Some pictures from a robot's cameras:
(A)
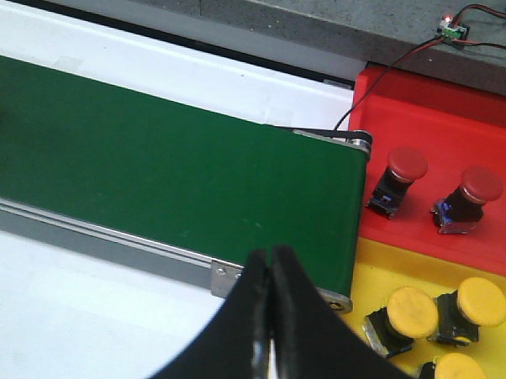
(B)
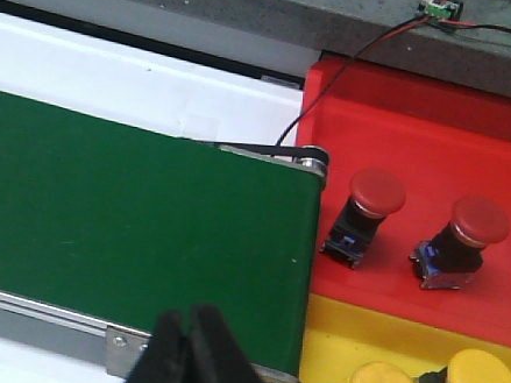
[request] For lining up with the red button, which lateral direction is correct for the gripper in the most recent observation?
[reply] Right
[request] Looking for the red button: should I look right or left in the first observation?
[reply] Right
